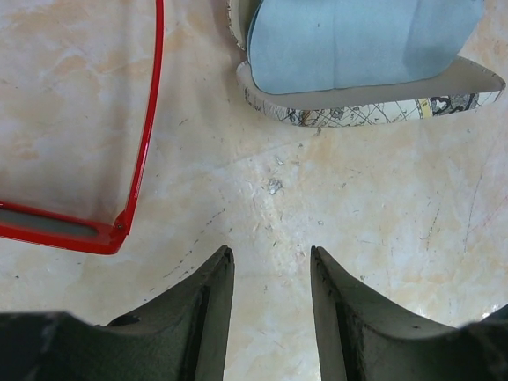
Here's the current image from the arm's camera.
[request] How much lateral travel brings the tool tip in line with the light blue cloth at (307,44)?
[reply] right by 1.8 centimetres
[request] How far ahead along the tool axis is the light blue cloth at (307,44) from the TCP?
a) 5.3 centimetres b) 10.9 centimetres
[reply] b
